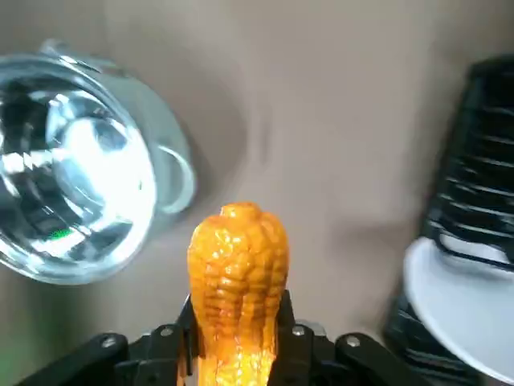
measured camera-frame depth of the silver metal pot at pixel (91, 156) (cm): 41
